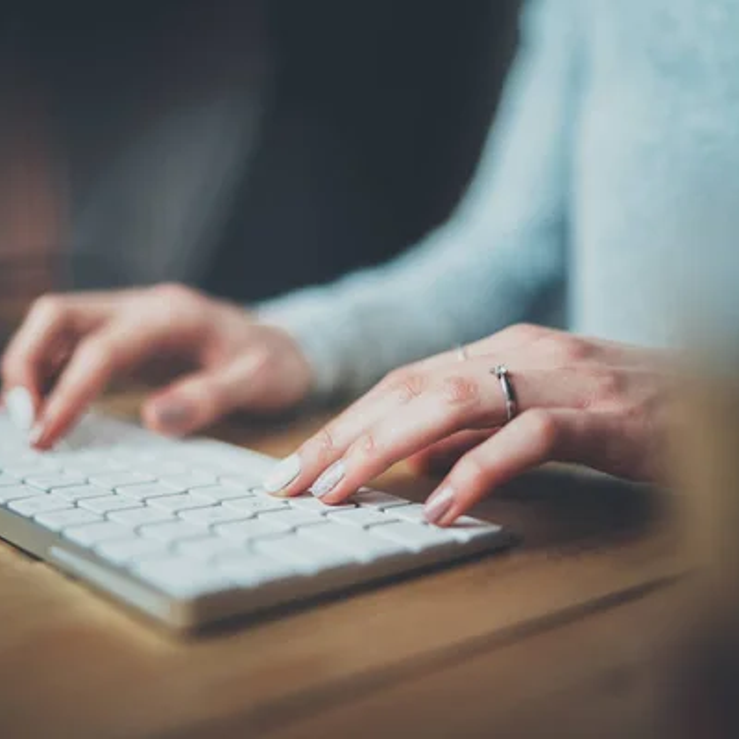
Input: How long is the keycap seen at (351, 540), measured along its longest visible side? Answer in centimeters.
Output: 3.4 cm.
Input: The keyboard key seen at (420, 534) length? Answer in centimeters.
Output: 3.4 cm.
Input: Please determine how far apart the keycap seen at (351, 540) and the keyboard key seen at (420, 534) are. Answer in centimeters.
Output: 2.5 cm.
